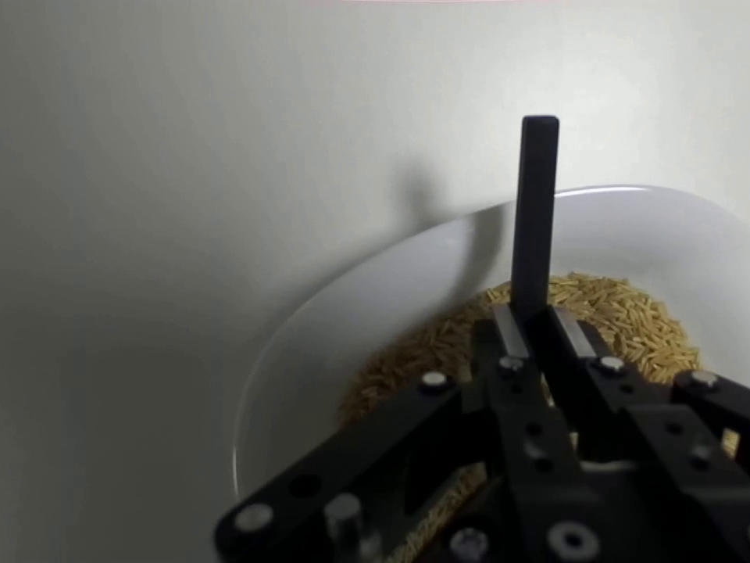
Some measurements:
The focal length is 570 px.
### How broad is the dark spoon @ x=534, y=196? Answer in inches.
0.4 inches

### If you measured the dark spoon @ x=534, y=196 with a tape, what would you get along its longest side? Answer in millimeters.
57 millimeters

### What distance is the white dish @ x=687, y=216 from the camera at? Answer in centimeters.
20.3 centimeters

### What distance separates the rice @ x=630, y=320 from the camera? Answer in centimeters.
21.7 centimeters

